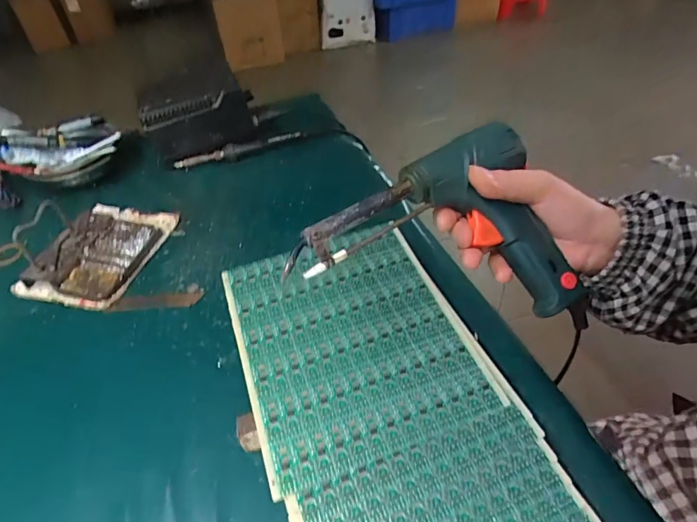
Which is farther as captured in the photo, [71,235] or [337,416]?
[71,235]

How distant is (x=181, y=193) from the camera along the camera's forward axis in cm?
58.7

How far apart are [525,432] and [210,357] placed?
10.59 inches

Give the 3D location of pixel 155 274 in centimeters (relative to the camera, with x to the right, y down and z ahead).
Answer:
(-21.2, 1.4, 48.1)

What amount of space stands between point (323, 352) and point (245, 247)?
0.217 metres

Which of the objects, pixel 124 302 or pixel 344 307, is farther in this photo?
pixel 124 302

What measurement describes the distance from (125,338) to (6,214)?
330 mm

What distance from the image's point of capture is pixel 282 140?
2.119 feet

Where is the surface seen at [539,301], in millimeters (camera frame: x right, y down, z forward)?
(139, 30, 318)

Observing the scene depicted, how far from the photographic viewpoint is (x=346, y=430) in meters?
0.290

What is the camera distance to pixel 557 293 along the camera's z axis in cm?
30.9

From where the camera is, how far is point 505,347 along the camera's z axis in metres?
0.373

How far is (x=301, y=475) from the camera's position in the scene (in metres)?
0.274

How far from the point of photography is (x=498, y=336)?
379 mm

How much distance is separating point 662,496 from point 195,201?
558mm

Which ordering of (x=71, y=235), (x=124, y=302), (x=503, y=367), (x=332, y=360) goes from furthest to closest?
(x=71, y=235)
(x=124, y=302)
(x=503, y=367)
(x=332, y=360)

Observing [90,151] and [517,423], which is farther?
[90,151]

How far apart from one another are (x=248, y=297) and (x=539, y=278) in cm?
22.9

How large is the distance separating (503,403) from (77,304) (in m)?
0.423

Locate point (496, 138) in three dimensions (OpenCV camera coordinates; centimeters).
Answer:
(10.6, -8.7, 31.2)

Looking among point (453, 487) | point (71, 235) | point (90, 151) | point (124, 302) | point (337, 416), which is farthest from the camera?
point (90, 151)

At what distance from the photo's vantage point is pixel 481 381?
0.309m

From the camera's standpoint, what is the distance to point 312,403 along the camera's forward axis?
0.305 m
